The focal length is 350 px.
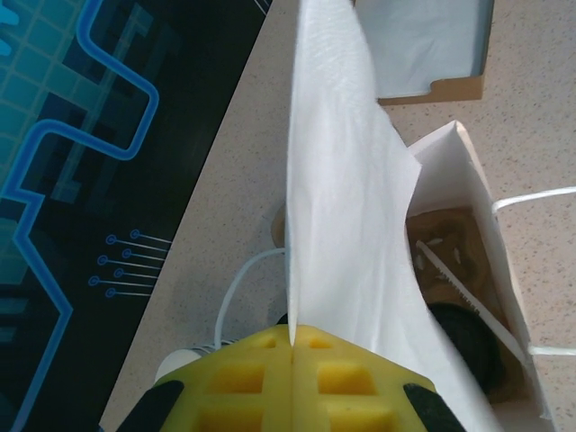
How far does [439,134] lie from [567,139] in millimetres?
303

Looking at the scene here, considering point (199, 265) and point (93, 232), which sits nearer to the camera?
point (93, 232)

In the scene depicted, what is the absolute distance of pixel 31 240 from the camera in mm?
485

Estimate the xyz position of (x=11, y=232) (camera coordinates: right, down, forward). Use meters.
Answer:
(-0.370, 0.023, 0.463)

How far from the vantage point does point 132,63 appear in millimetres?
529

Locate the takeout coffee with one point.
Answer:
(463,337)

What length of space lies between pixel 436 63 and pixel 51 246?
24.24 inches

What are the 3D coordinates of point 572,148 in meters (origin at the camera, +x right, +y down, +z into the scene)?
(0.343, -0.080, 0.417)

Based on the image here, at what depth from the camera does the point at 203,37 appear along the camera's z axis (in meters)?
0.61

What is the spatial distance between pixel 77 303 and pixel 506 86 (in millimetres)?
720

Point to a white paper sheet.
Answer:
(342, 180)

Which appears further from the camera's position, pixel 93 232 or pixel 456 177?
pixel 93 232

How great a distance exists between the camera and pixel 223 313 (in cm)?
58.8

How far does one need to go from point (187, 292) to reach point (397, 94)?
486mm

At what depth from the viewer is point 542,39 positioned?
461 millimetres

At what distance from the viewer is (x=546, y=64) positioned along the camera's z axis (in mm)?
452

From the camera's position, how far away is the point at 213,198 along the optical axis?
2.178ft

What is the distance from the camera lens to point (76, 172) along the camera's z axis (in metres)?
0.51

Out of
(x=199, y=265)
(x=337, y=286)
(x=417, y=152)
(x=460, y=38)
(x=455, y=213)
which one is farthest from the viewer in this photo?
(x=199, y=265)
